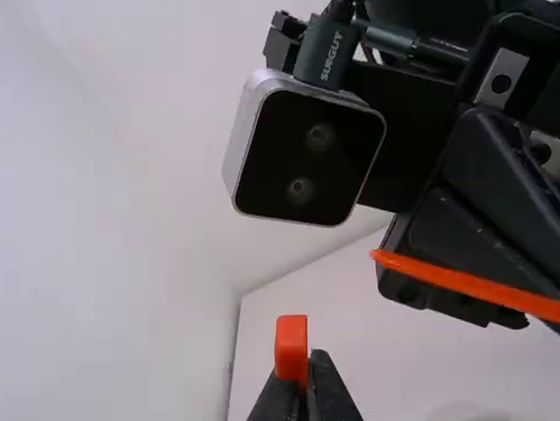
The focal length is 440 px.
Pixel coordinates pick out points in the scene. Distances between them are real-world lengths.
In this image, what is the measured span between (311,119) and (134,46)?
0.823 meters

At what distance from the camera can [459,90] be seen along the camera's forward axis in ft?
0.467

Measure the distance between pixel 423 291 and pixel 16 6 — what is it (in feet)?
3.034

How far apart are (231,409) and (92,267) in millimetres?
336

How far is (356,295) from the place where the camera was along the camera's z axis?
0.837 meters

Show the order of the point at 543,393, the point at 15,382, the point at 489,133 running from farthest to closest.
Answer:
1. the point at 543,393
2. the point at 15,382
3. the point at 489,133

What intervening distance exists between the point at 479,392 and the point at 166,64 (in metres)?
0.766

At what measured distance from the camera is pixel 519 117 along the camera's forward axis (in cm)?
13.4

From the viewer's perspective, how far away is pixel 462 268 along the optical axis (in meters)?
0.116

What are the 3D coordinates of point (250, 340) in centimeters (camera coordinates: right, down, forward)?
(-5.9, 26.6, 89.6)

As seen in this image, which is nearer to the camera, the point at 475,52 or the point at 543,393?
the point at 475,52

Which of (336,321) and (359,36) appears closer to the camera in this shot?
(359,36)

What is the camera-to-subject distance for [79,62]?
85.5cm

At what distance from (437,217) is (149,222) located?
2.591 feet

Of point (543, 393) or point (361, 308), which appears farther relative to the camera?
point (361, 308)

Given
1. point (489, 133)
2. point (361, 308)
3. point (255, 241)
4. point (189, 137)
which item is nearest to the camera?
point (489, 133)

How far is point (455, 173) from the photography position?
0.408ft

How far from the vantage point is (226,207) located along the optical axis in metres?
0.981

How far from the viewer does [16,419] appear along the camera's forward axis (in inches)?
16.68

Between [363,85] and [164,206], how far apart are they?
85.9 cm

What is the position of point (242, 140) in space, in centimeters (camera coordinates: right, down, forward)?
(-1.1, -2.0, 13.0)

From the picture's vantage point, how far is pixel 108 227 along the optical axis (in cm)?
72.6

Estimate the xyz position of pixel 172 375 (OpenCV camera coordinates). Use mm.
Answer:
(-166, 255, 679)
